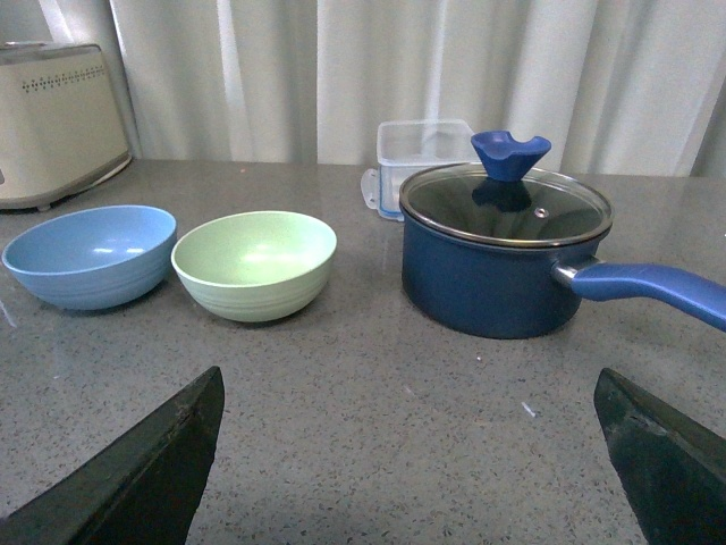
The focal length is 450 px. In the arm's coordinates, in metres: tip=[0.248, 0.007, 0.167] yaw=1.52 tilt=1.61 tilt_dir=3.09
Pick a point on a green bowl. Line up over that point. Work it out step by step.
Green bowl: at (253, 266)
Spot straight below the gripper: below the image
Error right in the image ≈ -0.116 m
Error up in the image ≈ 0.301 m
Image right, in the arm's axes = (cos(yaw), sin(yaw)) = (cos(1.52), sin(1.52)) = (0.051, 0.999)
Image up, in the arm's axes = (-sin(yaw), cos(yaw)) = (-0.999, 0.051)
Move = error right × image right + error up × image up = -0.116 × (0.051, 0.999) + 0.301 × (-0.999, 0.051) = (-0.307, -0.101) m
Goal = tip + move = (0.248, 0.007) + (-0.307, -0.101) = (-0.059, -0.094) m
Distance to move = √((-0.307)² + (-0.101)²) = 0.323 m
Lined up before moving (within 0.02 m)? 0.323 ≥ 0.02, so no
